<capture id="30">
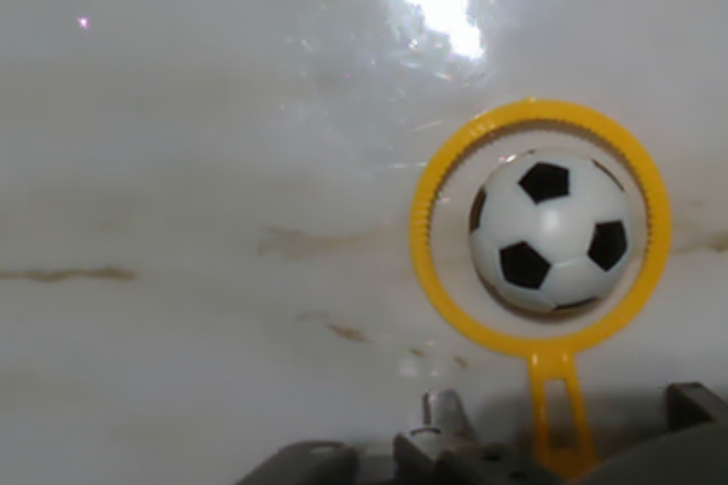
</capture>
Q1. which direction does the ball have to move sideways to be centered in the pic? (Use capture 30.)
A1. left

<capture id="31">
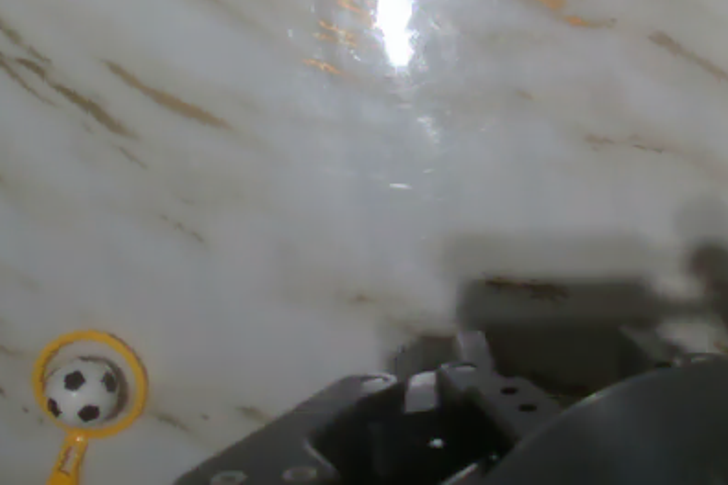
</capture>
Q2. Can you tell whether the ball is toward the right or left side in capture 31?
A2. left

